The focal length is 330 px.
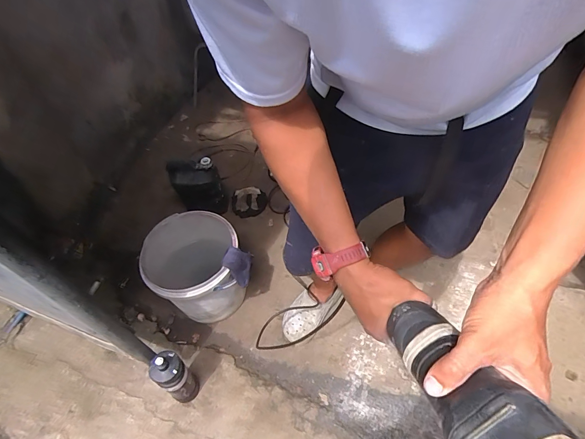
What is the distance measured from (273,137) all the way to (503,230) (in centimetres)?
118.7

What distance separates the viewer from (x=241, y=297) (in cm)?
117.1

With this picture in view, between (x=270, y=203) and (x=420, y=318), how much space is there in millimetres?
1145

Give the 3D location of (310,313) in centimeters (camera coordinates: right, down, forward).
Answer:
(5.6, 30.8, 109.5)

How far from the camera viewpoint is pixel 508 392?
0.260 meters

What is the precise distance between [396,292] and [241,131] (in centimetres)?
153.6

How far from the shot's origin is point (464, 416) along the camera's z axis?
0.268 m

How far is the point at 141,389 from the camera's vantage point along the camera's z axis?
1023 millimetres

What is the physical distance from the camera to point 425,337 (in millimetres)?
357

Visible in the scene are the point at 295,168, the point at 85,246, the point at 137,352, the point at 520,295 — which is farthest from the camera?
the point at 85,246

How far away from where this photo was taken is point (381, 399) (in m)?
1.007

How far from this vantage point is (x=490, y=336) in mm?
299

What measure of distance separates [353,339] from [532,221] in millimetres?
877

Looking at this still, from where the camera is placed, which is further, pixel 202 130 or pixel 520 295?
pixel 202 130

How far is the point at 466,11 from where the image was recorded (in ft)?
0.742

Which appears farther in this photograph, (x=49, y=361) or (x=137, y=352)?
(x=49, y=361)

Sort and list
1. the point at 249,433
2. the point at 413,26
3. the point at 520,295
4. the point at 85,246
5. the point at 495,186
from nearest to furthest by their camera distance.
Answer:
1. the point at 413,26
2. the point at 520,295
3. the point at 495,186
4. the point at 249,433
5. the point at 85,246

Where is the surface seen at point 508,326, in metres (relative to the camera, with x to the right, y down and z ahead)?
(0.185, 0.092, 0.298)

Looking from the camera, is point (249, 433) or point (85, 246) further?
point (85, 246)

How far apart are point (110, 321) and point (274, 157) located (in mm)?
539

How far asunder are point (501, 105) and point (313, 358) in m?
0.874

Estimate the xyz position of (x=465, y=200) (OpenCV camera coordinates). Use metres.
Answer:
(0.320, -0.035, 0.640)

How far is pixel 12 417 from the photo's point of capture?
95.7cm
